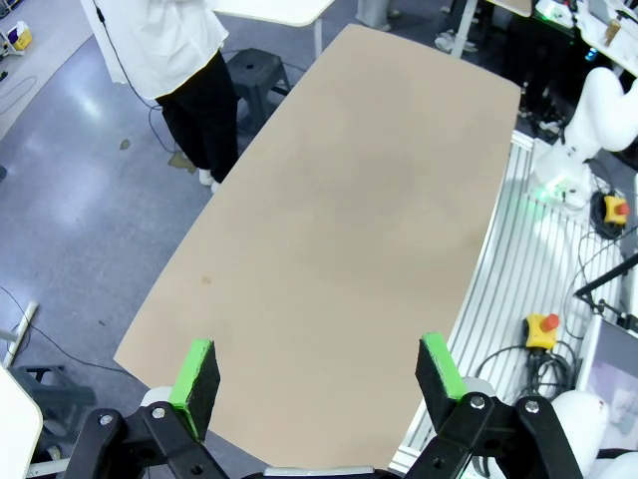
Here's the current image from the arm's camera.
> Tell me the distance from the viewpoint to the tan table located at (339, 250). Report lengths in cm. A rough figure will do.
75
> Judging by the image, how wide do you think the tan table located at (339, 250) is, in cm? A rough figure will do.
59
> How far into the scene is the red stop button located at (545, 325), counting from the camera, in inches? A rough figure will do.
29
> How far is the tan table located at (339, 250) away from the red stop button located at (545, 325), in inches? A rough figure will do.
21
